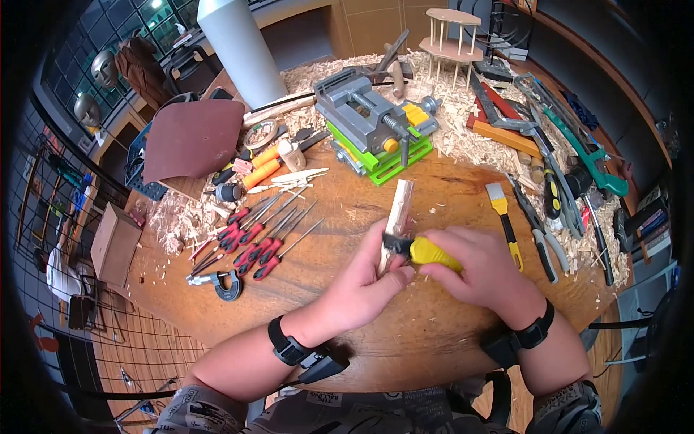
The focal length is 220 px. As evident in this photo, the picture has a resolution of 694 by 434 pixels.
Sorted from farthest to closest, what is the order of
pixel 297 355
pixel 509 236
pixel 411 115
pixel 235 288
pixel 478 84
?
pixel 478 84, pixel 411 115, pixel 235 288, pixel 509 236, pixel 297 355

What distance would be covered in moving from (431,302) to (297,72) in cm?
66.1

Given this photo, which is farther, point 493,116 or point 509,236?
point 493,116

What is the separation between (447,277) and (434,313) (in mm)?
84

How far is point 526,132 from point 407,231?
0.296 m

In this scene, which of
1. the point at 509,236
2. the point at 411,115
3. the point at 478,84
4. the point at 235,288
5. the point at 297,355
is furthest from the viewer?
the point at 478,84

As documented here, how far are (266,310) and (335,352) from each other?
12.9 cm

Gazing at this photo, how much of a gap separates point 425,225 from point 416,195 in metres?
0.054

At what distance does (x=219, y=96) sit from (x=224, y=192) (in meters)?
0.297

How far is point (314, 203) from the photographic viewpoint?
0.370 m

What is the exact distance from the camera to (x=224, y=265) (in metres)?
0.348

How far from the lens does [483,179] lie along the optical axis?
1.092 feet

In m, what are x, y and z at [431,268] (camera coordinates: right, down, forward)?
(0.093, 0.064, 0.224)

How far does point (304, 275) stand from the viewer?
32.0 cm

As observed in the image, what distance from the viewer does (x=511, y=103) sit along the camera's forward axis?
0.364 meters

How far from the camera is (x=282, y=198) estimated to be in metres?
0.385

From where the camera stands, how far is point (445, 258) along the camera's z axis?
0.233 metres

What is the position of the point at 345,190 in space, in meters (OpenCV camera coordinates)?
(-0.001, -0.032, 0.371)

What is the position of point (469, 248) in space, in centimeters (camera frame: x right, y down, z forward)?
(12.6, 4.0, 20.1)

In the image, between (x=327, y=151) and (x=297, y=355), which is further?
(x=327, y=151)

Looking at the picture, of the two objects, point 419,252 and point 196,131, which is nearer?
point 419,252

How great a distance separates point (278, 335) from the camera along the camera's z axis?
0.724 ft

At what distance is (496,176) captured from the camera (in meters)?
0.328
